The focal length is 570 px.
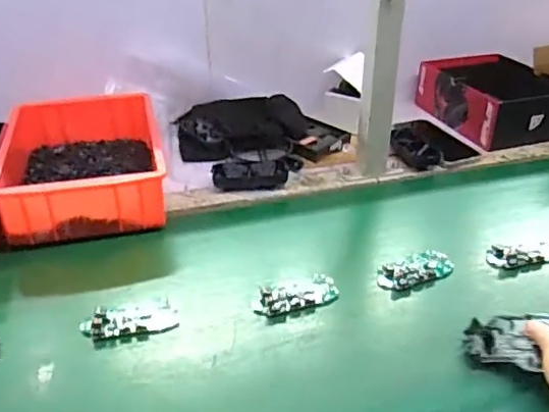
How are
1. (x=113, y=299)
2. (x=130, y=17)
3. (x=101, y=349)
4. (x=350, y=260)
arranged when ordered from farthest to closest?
1. (x=130, y=17)
2. (x=350, y=260)
3. (x=113, y=299)
4. (x=101, y=349)

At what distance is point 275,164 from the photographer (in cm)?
85.1

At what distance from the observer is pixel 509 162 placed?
0.931 m

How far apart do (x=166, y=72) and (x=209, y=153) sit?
17.1 centimetres

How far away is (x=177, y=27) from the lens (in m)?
0.956

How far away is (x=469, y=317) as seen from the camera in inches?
24.14

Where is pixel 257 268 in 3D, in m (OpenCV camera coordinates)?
(-0.021, 0.077, 0.701)

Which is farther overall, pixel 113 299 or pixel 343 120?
pixel 343 120

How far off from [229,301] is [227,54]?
504 mm

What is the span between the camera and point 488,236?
767 millimetres

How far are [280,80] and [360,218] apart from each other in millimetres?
353

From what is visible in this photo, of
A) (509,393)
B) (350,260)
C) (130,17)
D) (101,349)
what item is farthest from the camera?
(130,17)

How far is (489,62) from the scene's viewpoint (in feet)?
3.786

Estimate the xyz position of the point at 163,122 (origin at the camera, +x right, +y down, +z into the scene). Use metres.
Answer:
(-0.189, -0.141, 0.975)

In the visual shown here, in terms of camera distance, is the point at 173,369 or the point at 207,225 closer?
the point at 173,369

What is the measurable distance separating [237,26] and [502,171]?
20.09 inches

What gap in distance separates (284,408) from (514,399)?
0.217 m

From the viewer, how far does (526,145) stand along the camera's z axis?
3.213ft

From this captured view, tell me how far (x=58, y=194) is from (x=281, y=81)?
0.487 meters

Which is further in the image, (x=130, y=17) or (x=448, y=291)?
(x=130, y=17)

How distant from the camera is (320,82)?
1043 millimetres

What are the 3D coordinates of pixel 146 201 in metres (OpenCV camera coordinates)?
(-0.162, -0.006, 0.725)

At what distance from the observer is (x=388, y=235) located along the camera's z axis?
0.779m
